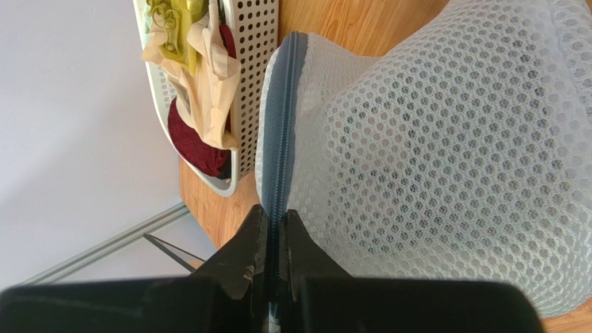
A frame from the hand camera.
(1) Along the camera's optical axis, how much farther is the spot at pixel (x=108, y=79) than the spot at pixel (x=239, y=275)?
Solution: 56.3 centimeters
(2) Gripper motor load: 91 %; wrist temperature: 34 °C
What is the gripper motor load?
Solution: The gripper motor load is 91 %.
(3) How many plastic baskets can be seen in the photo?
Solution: There is one plastic basket.
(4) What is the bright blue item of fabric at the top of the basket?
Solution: The fabric item at the top of the basket is yellow-green, not bright blue.
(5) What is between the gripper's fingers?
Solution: The grey zipped edge of a white mesh bag.
